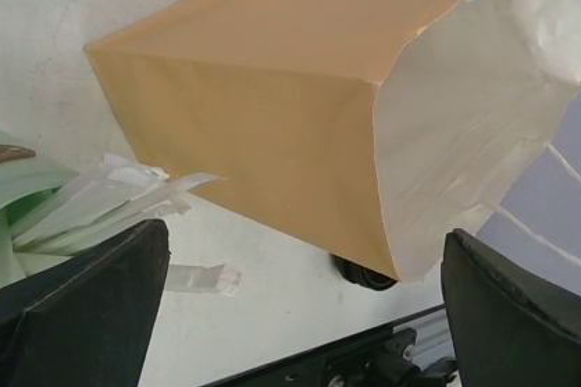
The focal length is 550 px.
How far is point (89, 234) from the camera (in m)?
0.278
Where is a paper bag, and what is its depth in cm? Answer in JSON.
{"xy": [369, 107], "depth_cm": 21.3}
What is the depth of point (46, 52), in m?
0.370
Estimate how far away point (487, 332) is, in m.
0.106
